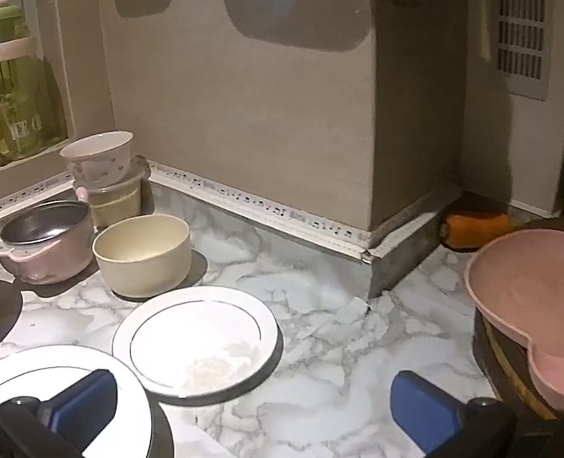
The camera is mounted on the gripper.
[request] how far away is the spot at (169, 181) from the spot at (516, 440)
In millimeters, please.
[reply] 625
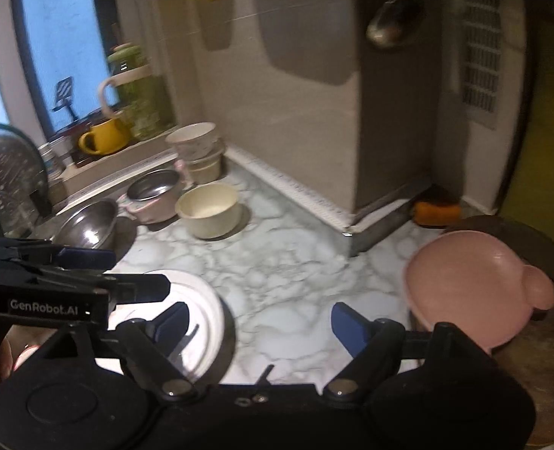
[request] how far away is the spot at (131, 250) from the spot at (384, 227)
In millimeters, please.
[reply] 460
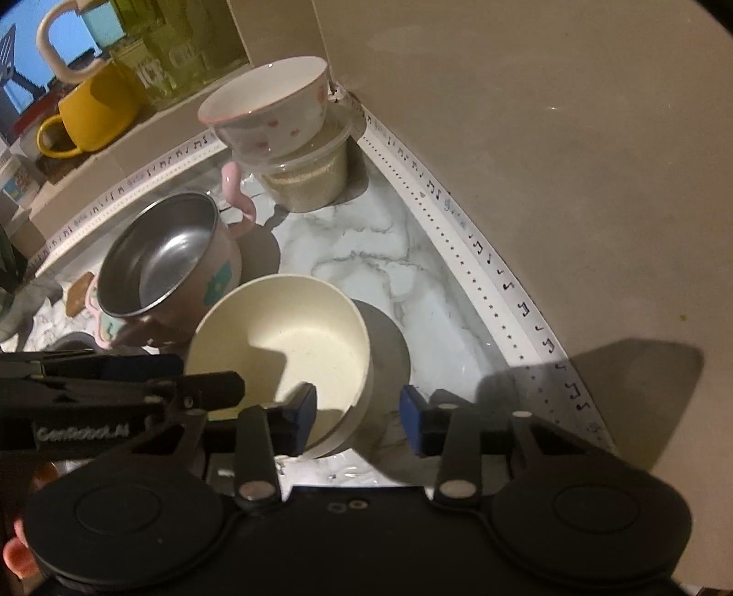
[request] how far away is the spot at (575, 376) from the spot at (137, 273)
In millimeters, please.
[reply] 335
